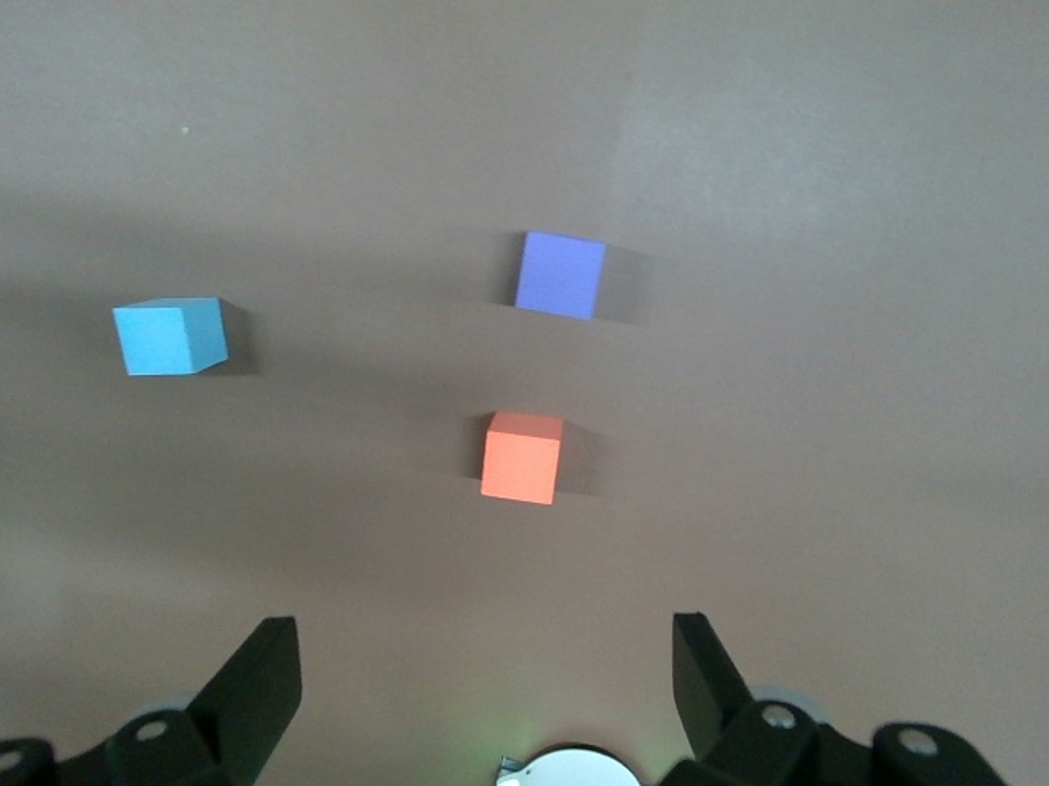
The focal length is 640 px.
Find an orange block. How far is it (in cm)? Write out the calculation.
Pixel: (522, 442)
Endpoints: (515, 500), (527, 414)
Apparent size = sqrt((527 - 515)^2 + (500 - 414)^2) = 87 px
True size ≈ 7.8 cm
Depth = focal length * true size / apparent size = 640 * 7.8 / 87 = 57.4 cm
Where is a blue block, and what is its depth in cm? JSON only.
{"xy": [172, 334], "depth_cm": 53.8}
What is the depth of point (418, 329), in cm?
58.2
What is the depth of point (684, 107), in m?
0.509
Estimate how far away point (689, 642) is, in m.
0.135
